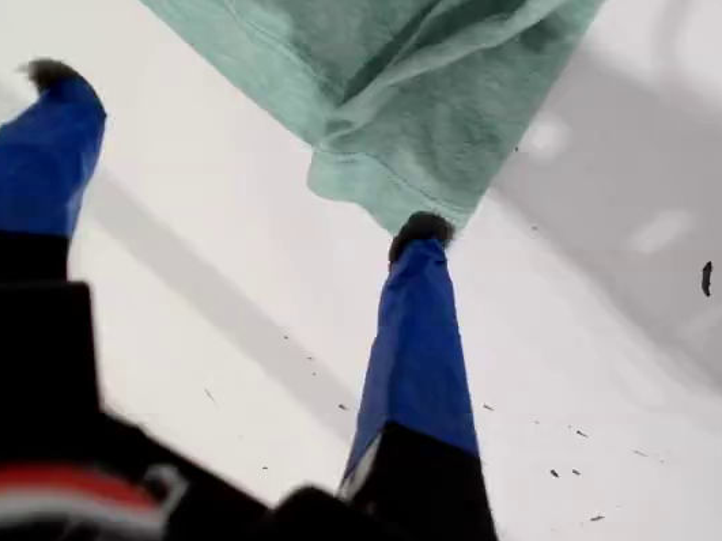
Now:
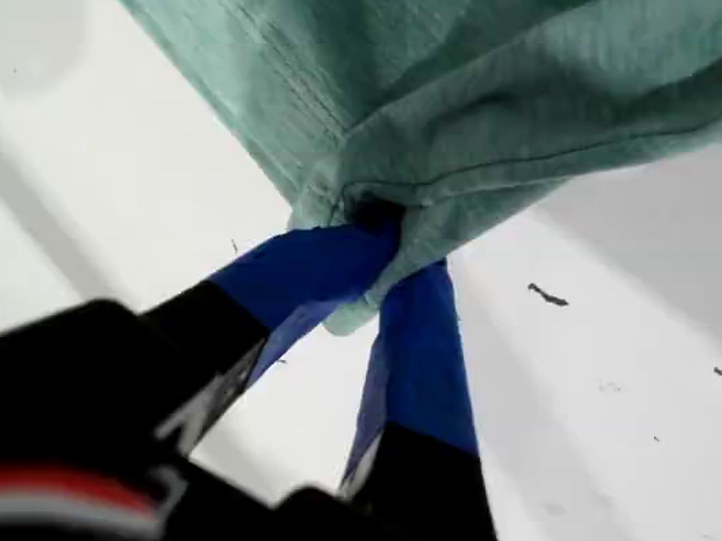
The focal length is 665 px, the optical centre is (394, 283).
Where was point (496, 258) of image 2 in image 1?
[304, 332]
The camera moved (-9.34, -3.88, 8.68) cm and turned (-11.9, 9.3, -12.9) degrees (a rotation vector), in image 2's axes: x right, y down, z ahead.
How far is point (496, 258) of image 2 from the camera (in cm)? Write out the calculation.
In image 1: (304, 332)
Lens distortion: small
With the camera's turn undone = (304, 332) rotated by (11.9, -9.3, 12.9) degrees = (196, 158)
Parallax in x = 196 - 496 = -300 px
Pixels from centre = 196 - 394 = -198 px
Depth = (focal length · move right - pixels from centre · move ahead) / parallax = (665 · (-9.34) - (-198) · 8.68) / (-300) = (-6211.1 - (-1718.64)) / (-300) = -4492.46 / (-300) = 15.0 cm
